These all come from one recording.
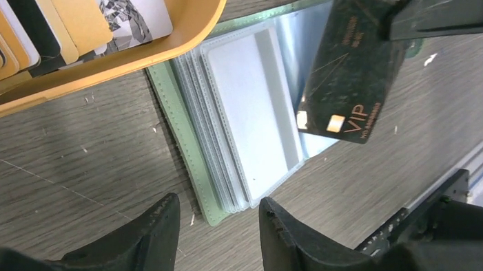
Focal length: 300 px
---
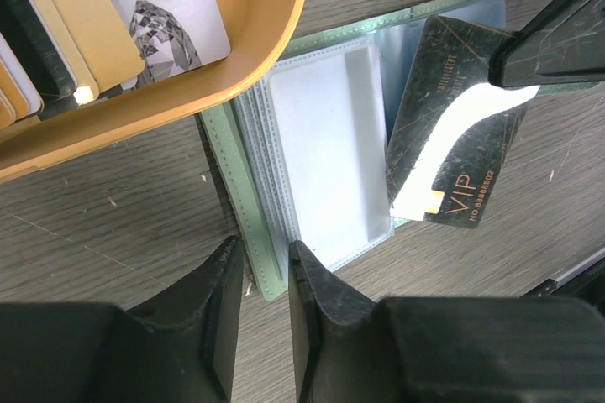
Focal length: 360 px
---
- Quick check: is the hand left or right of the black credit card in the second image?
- left
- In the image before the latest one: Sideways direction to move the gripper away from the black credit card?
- left
